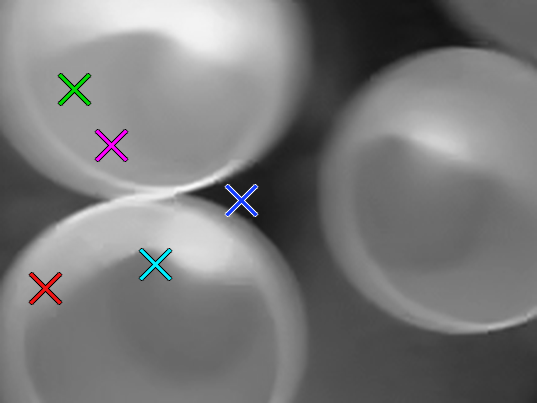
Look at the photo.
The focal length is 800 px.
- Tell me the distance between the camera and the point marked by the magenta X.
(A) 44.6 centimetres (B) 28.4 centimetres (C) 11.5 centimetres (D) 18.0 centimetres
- (B) 28.4 centimetres
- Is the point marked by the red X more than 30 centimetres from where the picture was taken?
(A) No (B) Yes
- (A) No
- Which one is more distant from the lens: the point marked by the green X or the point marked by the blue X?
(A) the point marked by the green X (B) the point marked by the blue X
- (B) the point marked by the blue X
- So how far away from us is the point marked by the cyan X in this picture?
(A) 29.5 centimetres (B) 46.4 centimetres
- (A) 29.5 centimetres
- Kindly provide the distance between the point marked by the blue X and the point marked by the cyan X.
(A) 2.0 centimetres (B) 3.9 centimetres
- (B) 3.9 centimetres
